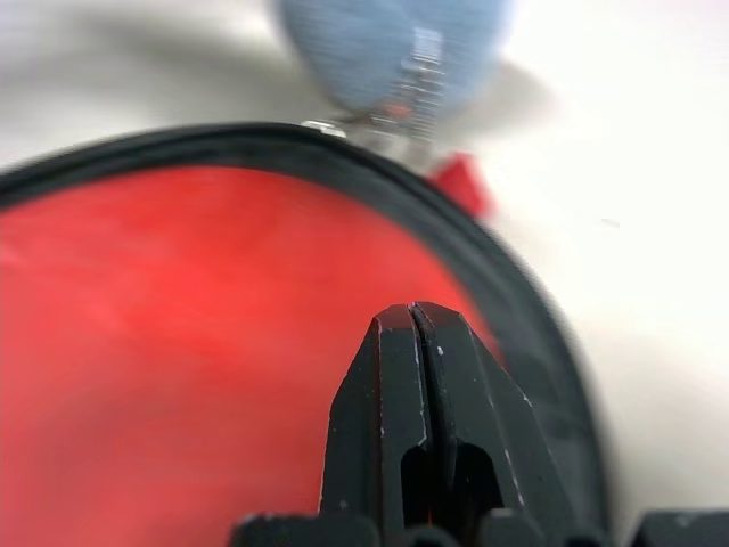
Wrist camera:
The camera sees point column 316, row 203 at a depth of 14.2 centimetres.
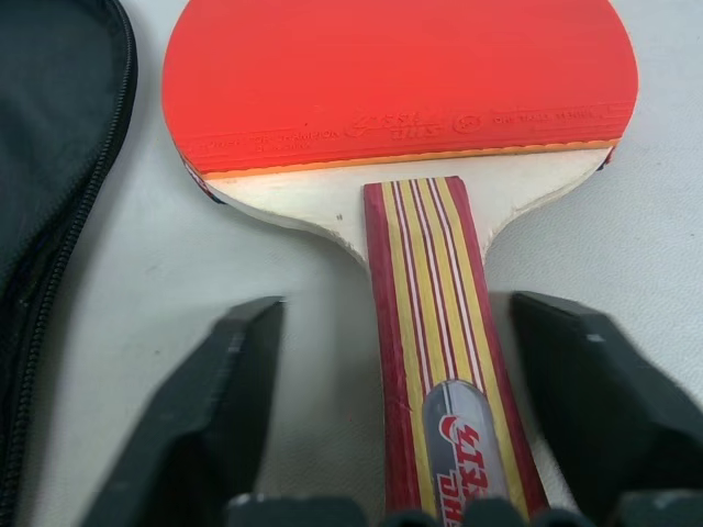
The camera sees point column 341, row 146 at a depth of 11.5 centimetres.
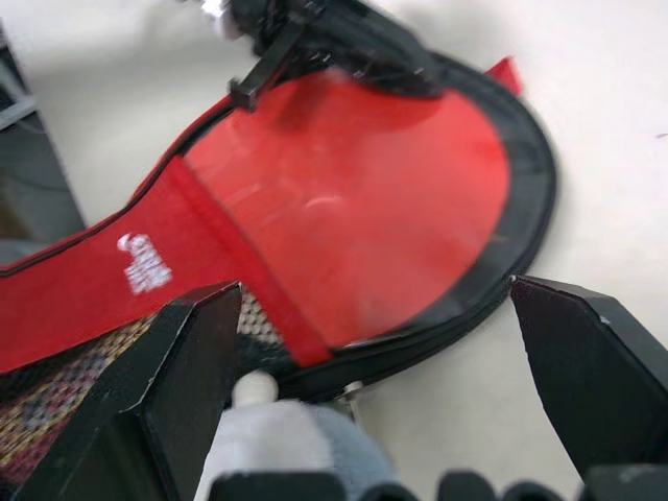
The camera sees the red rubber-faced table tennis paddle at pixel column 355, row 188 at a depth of 19.1 centimetres.
